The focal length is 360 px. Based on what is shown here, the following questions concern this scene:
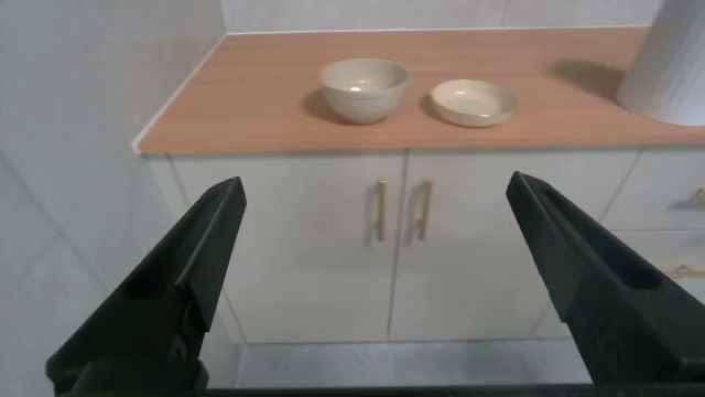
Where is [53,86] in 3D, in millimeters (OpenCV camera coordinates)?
(-342, -132, 409)

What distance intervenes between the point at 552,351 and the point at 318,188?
925 millimetres

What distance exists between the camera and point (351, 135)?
0.56 metres

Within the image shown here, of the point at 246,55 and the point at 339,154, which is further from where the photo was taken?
the point at 246,55

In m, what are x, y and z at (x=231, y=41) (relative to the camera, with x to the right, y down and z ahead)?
(-0.310, -0.417, 0.929)

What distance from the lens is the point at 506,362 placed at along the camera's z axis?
1.05 m

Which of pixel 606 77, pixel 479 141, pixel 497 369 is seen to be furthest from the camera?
pixel 497 369

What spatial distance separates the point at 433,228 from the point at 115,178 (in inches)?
21.48

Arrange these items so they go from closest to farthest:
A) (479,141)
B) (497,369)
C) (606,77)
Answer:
(479,141) → (606,77) → (497,369)

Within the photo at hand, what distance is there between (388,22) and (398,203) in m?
0.59

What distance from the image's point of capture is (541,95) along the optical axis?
67.5 centimetres

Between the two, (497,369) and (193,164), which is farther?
(497,369)

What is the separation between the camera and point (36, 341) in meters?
0.39

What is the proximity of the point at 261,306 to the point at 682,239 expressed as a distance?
0.94m

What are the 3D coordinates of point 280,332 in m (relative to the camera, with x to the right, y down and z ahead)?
(-0.190, 0.351, 0.963)

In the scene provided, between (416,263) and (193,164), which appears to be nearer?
(193,164)

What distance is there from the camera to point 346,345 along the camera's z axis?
1.11 m

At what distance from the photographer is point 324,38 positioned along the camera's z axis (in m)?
0.95

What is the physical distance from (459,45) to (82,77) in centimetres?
79.6

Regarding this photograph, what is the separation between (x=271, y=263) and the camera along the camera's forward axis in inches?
30.16

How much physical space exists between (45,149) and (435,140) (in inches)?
19.56

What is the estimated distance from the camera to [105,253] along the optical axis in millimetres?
493

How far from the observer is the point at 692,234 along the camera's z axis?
0.74 m
